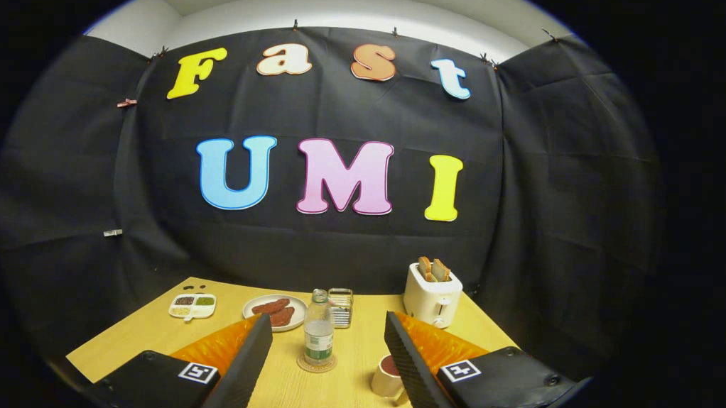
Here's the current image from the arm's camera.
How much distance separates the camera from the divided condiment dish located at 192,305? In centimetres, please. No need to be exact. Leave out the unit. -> 51
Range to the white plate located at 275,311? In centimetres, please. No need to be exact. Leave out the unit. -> 59
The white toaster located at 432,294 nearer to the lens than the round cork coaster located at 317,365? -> no
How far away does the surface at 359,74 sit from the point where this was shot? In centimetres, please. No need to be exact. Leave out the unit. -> 84
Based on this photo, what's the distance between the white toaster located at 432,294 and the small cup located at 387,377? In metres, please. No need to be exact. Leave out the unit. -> 0.30
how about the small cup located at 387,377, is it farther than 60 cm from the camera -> no
